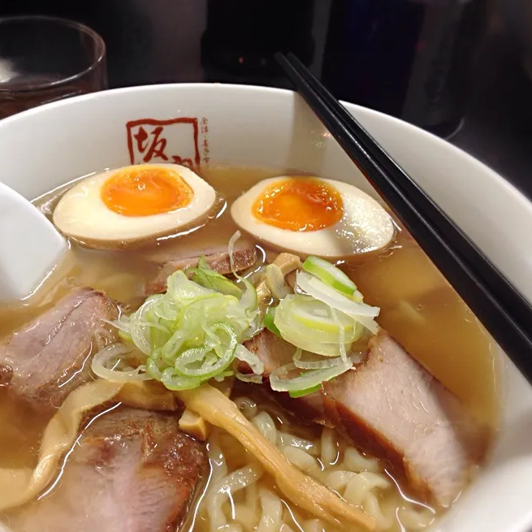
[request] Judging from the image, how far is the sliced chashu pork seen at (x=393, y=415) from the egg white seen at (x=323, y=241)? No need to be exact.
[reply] 3 inches
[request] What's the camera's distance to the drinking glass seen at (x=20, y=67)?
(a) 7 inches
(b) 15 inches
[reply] b
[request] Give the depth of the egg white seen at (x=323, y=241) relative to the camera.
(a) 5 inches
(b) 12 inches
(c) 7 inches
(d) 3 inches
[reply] b
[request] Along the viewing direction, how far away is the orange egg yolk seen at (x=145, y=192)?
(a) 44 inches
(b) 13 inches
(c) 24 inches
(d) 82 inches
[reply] b
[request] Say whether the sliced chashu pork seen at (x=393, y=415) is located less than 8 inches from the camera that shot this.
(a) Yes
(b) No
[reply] b
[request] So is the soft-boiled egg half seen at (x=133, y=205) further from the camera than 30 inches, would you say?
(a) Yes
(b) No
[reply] b
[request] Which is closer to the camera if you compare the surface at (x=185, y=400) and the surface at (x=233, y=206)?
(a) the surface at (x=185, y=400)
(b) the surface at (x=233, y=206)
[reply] a
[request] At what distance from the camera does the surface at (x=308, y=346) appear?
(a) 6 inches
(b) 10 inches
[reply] b
